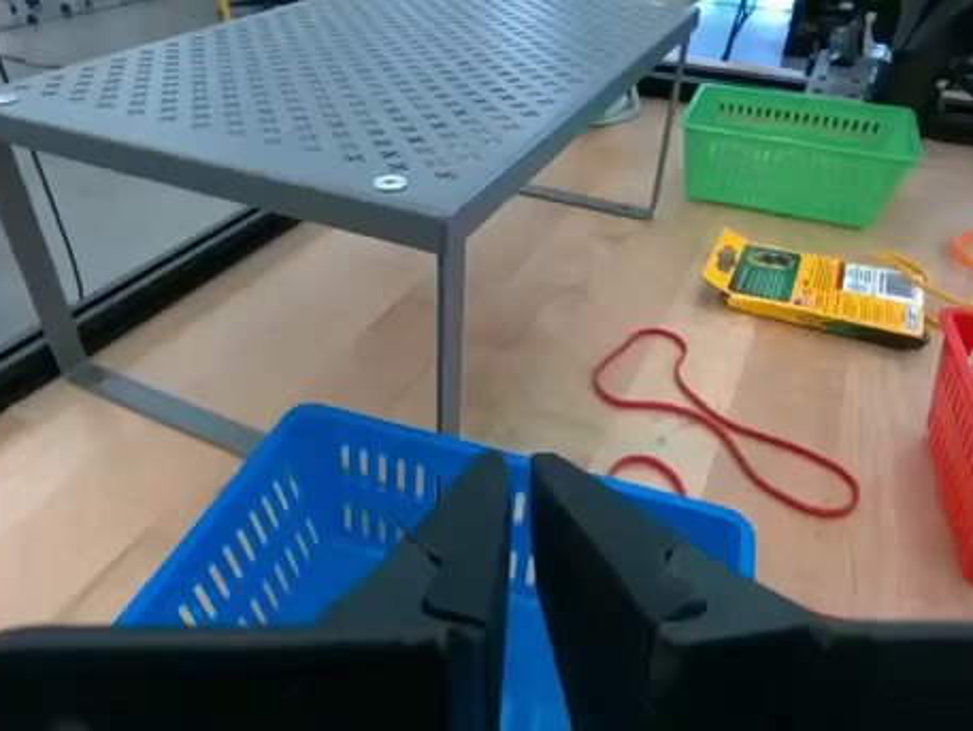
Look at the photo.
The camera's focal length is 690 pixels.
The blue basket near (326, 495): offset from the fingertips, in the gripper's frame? left 5.7 cm, down 7.5 cm, forward 11.7 cm
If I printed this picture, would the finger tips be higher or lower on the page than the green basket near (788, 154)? lower
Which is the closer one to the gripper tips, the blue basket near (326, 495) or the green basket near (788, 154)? blue basket
